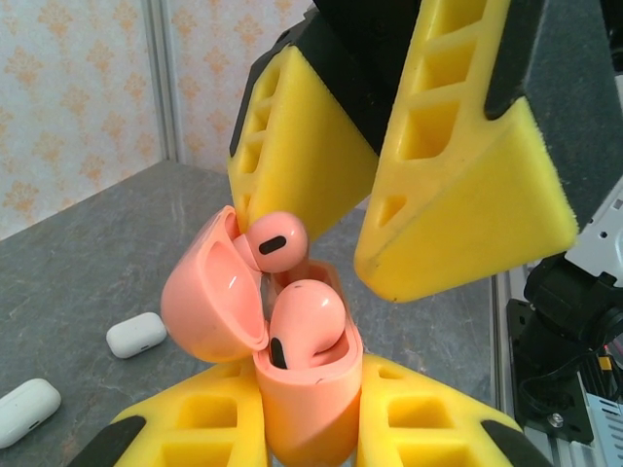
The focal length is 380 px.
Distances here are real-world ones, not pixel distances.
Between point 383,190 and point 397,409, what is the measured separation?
41mm

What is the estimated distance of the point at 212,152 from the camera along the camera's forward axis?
0.879 meters

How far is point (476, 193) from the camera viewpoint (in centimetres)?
6.1

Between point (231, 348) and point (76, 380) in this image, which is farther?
point (76, 380)

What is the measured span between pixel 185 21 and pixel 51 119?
12.52 inches

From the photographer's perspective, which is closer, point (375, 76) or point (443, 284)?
point (443, 284)

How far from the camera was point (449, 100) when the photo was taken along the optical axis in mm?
65

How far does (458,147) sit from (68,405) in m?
0.437

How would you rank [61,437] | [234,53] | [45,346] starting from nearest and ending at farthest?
[61,437] < [45,346] < [234,53]

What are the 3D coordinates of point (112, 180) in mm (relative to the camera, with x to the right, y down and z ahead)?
(-398, -111, 781)

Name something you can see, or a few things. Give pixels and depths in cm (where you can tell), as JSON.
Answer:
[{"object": "wall", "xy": [68, 97], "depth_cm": 64.7}, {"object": "pink case", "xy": [208, 301], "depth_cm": 6.4}, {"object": "yellow foam", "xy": [195, 428]}]

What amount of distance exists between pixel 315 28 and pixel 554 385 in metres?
0.473

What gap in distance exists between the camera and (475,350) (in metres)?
0.468

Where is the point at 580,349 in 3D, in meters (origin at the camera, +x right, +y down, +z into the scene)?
(0.290, 0.122, 0.402)

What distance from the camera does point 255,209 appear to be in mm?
104

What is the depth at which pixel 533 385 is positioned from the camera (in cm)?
42.2

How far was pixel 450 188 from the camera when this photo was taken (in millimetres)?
60

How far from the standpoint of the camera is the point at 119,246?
0.585 metres
